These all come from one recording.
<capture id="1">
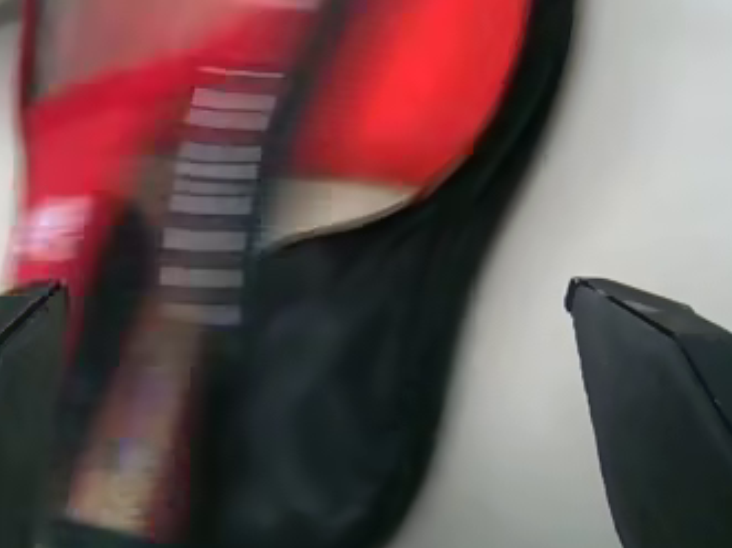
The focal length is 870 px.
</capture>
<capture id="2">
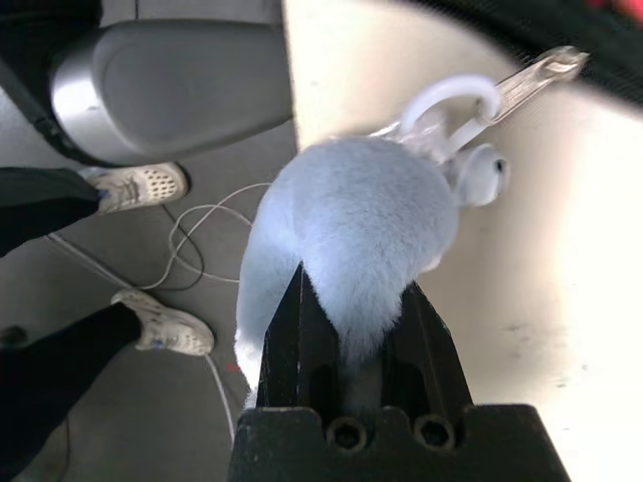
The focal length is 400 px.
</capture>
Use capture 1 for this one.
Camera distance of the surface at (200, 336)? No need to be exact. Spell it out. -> two hundred thirteen millimetres
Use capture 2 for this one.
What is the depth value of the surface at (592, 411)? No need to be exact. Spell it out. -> one hundred forty-four millimetres
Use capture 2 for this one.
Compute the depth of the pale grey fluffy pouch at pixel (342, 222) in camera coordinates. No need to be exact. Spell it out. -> one hundred four millimetres
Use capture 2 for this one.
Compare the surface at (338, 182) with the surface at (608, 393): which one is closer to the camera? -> the surface at (338, 182)
